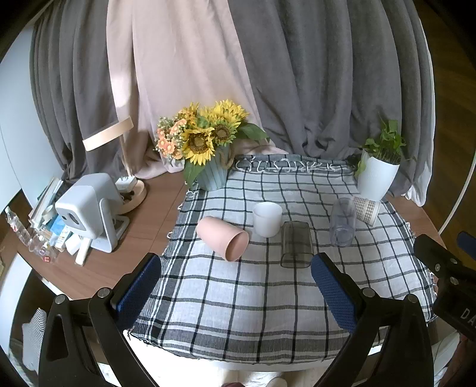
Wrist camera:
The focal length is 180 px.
In the camera's frame, with x right, y down, z forward, what is the (x, y, z) position of the sunflower vase in millimetres?
(-70, -81, 558)
